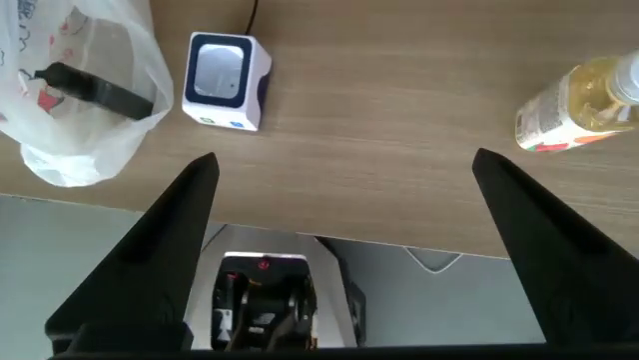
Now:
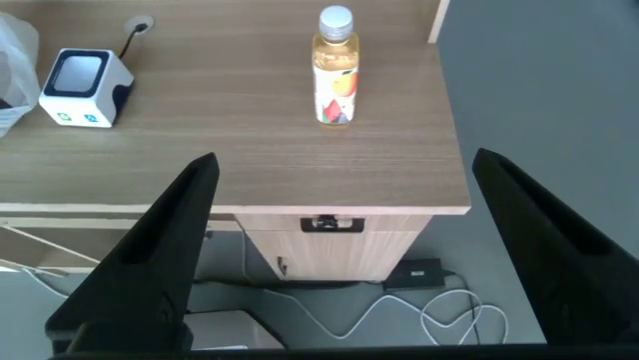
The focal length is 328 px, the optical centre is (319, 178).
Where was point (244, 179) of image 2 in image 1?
[417, 215]
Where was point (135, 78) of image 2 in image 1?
[272, 58]
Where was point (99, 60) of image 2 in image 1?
[240, 52]
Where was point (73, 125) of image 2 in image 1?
[215, 125]
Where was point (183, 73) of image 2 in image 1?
[331, 52]
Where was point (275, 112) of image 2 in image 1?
[454, 122]
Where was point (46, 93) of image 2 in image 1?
[189, 99]
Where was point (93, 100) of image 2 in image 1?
[242, 110]
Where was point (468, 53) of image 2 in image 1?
out of view
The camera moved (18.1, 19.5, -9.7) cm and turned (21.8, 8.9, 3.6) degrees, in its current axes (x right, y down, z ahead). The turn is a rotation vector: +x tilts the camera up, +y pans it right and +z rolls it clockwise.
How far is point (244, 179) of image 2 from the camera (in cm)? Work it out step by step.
Same point in image 1: (417, 215)
Lens distortion: small
With the camera's turn undone = (417, 215) rotated by (-21.8, -8.9, -3.6) degrees = (378, 345)
Parallax in y = 345 − 179 = 166 px
Pixels from centre = 345 − 178 = 167 px
Depth = (focal length × move down − pixels from centre × move ahead) / parallax = (328 × 19.5 − 167 × (-9.7)) / 166 = (6396 − (-1619.9)) / 166 = 8015.9 / 166 = 48.3 cm
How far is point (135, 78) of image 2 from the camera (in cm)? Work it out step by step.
Same point in image 1: (272, 58)
Lens distortion: small
With the camera's turn undone = (272, 58) rotated by (-21.8, -8.9, -3.6) degrees = (219, 191)
Parallax in y = 191 − 78 = 113 px
Pixels from centre = 191 − 178 = 13 px
Depth = (focal length × move down − pixels from centre × move ahead) / parallax = (328 × 19.5 − 13 × (-9.7)) / 113 = (6396 − (-126.1)) / 113 = 6522.1 / 113 = 57.7 cm
